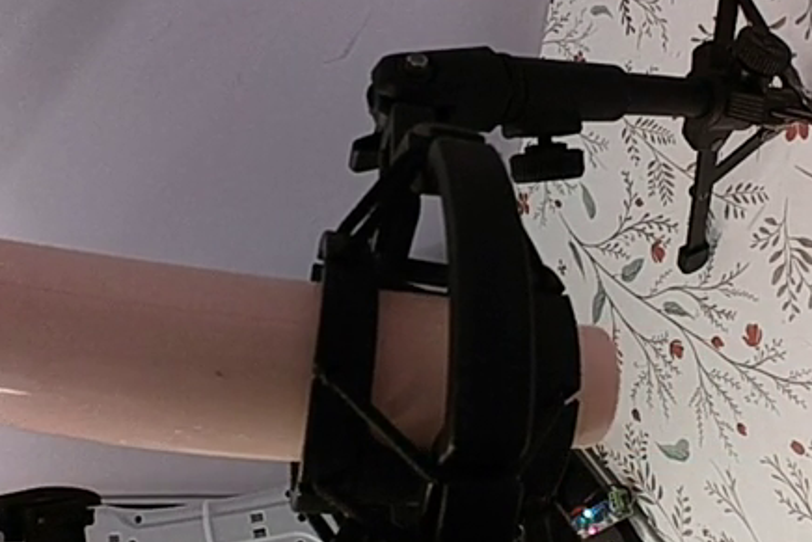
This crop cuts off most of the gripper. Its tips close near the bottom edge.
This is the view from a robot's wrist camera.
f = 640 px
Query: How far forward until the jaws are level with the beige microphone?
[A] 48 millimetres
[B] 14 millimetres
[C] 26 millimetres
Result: B
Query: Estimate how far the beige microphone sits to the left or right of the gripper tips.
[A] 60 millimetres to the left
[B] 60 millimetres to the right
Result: A
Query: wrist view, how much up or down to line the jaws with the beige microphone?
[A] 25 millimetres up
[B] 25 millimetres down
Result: A
